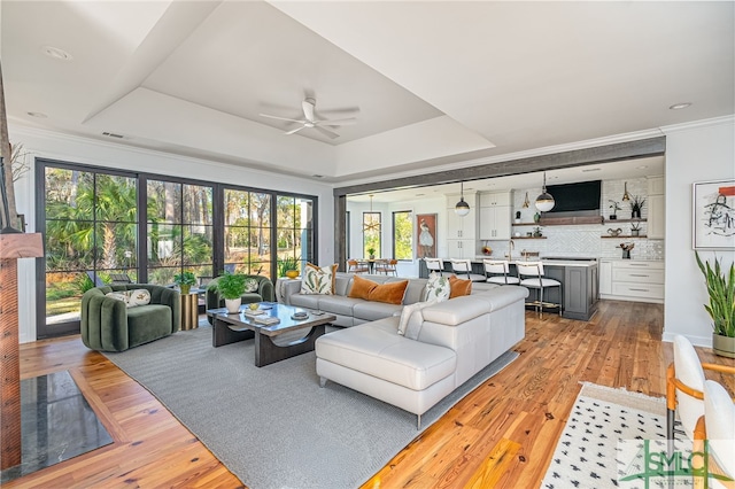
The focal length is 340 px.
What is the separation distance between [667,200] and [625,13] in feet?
10.4

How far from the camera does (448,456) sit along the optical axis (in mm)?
1964

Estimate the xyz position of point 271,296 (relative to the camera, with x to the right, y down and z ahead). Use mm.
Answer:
(-1518, 827, 5320)

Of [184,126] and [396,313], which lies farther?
[184,126]

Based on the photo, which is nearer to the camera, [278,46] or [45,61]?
[45,61]

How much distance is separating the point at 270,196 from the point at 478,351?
17.2 feet

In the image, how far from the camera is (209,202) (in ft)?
19.2

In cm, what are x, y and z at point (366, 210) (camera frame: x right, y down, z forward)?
(-2, -117, 1156)

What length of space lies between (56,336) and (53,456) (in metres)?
3.26

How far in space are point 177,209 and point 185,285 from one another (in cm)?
137

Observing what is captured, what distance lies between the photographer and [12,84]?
295 cm

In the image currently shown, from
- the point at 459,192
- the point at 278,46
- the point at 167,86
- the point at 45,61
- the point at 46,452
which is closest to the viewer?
the point at 46,452

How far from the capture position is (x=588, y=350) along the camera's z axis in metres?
3.84

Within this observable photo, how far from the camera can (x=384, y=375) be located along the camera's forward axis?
2324 mm

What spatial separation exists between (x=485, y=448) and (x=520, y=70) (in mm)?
2817

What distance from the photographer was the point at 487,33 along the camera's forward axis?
2291mm

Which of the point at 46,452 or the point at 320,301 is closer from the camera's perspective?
the point at 46,452

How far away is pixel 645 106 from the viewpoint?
3.47m

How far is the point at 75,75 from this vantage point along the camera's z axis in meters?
2.81

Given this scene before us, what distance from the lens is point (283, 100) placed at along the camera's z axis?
451cm

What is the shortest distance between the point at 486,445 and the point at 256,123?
5.46 metres

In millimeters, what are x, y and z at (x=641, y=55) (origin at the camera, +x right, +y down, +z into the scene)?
(2077, -1433, 2549)

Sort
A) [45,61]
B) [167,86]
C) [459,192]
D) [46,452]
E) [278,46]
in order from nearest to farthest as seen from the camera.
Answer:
1. [46,452]
2. [45,61]
3. [278,46]
4. [167,86]
5. [459,192]
